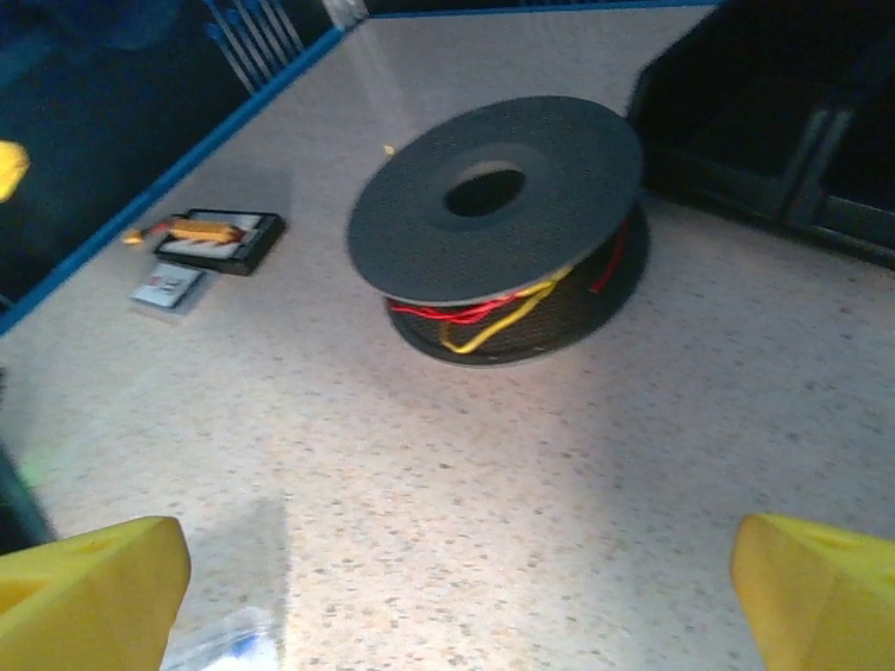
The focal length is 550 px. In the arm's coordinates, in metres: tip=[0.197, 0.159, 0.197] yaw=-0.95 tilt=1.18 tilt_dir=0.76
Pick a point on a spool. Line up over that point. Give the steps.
Spool: at (501, 231)
Where the gripper would land: below the image
Offset right in the image ≈ -0.009 m
Offset up in the image ≈ 0.225 m
Image right, in the arm's axes = (cos(yaw), sin(yaw)) = (cos(-0.95), sin(-0.95)) = (0.582, -0.813)
Image up, in the arm's axes = (-sin(yaw), cos(yaw)) = (0.813, 0.582)
Move = offset right × image right + offset up × image up = -0.009 × (0.582, -0.813) + 0.225 × (0.813, 0.582) = (0.178, 0.138) m
Goal = tip + move = (0.197, 0.159) + (0.178, 0.138) = (0.375, 0.297) m
Length of the move = √(0.178² + 0.138²) = 0.225 m
Already lined up (within 0.02 m)? 0.225 ≥ 0.02, so no
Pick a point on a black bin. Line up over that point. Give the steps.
Black bin: at (732, 111)
Where the gripper would land: below the image
Offset right in the image ≈ 0.169 m
Offset up in the image ≈ 0.372 m
Image right, in the arm's axes = (cos(yaw), sin(yaw)) = (cos(-0.95), sin(-0.95)) = (0.582, -0.813)
Image up, in the arm's axes = (-sin(yaw), cos(yaw)) = (0.813, 0.582)
Move = offset right × image right + offset up × image up = 0.169 × (0.582, -0.813) + 0.372 × (0.813, 0.582) = (0.401, 0.079) m
Goal = tip + move = (0.197, 0.159) + (0.401, 0.079) = (0.598, 0.238) m
Length of the move = √(0.401² + 0.079²) = 0.409 m
Already lined up (within 0.02 m)? 0.409 ≥ 0.02, so no
